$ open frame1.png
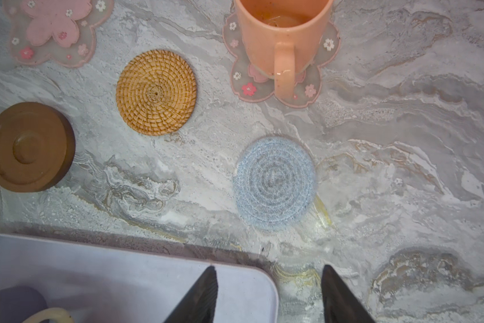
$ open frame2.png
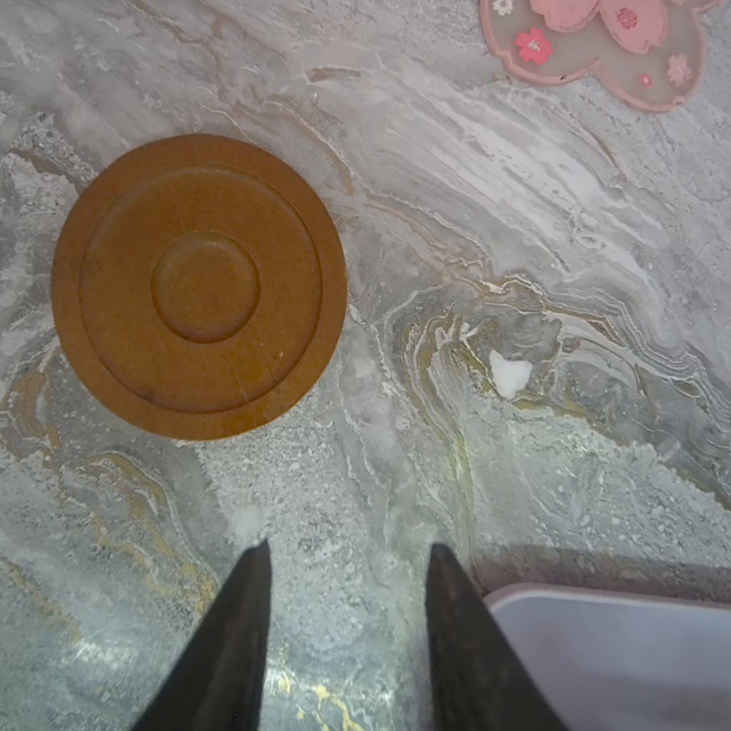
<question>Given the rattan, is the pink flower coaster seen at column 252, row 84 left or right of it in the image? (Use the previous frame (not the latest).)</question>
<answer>Right.</answer>
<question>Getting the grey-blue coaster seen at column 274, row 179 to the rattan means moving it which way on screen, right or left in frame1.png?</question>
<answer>Left.</answer>
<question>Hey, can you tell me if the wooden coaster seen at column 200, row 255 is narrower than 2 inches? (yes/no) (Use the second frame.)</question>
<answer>No.</answer>
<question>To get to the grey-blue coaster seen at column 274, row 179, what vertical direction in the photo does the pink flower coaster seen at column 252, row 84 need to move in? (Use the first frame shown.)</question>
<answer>Down.</answer>
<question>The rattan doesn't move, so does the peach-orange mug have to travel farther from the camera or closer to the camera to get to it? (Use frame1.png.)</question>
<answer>Farther.</answer>
